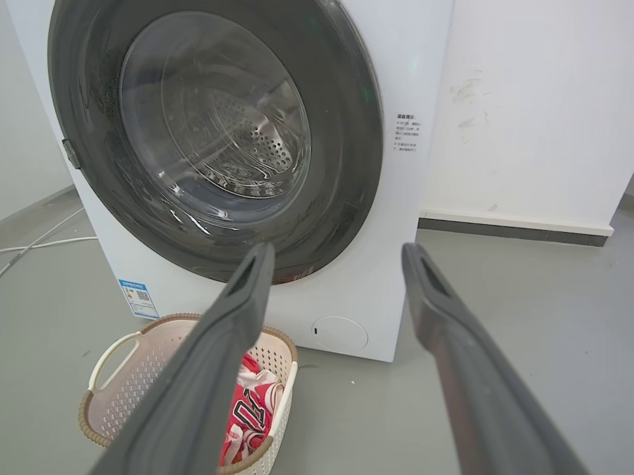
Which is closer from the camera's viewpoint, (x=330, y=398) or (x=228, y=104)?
(x=228, y=104)

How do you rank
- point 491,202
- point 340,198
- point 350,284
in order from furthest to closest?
1. point 491,202
2. point 350,284
3. point 340,198

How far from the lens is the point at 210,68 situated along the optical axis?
0.463 m

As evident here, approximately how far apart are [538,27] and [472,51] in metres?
0.159

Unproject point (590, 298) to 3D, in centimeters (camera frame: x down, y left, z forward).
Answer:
(16.4, -73.0, 82.6)

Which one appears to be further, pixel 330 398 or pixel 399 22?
pixel 330 398

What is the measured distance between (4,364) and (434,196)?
3.944ft

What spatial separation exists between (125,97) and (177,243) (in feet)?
0.778

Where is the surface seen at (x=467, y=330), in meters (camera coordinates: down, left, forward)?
(0.022, -0.035, 0.074)

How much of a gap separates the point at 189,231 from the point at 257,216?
0.117 metres

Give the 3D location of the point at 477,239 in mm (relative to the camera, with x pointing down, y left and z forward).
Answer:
(8, -540, 1073)

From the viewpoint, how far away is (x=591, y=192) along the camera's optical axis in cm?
93.6

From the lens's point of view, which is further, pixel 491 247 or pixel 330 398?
pixel 491 247

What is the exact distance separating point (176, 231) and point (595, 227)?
3.947 ft

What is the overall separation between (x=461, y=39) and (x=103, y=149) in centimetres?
85.3

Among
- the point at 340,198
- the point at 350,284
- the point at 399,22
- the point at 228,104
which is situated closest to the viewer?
the point at 399,22

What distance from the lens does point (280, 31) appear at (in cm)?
34.9

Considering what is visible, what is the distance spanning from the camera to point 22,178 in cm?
115.0

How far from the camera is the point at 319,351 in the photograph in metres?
0.723

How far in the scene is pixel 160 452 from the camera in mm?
55

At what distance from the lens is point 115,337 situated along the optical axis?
0.773m

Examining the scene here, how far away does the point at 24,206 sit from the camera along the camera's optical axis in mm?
1179

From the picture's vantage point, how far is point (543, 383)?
63.8cm
